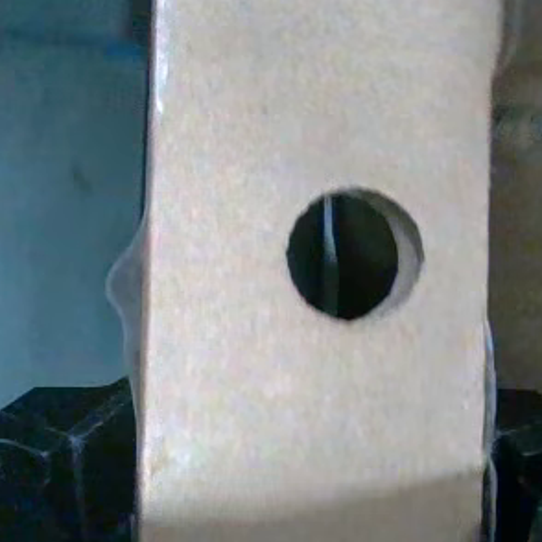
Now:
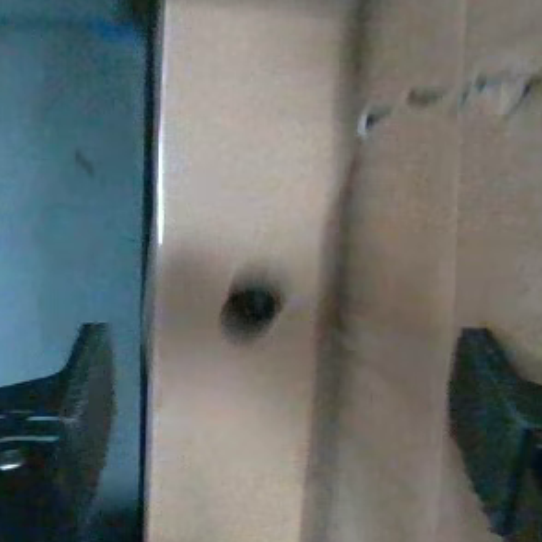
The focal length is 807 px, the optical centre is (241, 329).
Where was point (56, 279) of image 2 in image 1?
[49, 297]
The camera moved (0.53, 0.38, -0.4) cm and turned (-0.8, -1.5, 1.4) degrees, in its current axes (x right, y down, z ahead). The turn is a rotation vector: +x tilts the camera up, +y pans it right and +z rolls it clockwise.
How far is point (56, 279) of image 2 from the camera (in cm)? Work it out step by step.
Same point in image 1: (49, 297)
Lens distortion: small
Without the rotation = (49, 297) rotated by (0.8, 1.5, -1.4) degrees = (70, 290)
Shift in x = 70 - 56 = 14 px
Pixels from centre = 70 - 241 = -171 px
Depth = (focal length * move right - pixels from centre * move ahead) / shift = (807 * 0.53 - (-171) * (-0.4)) / 14 = (427.71 - 68.4) / 14 = 359.31 / 14 = 25.7 cm
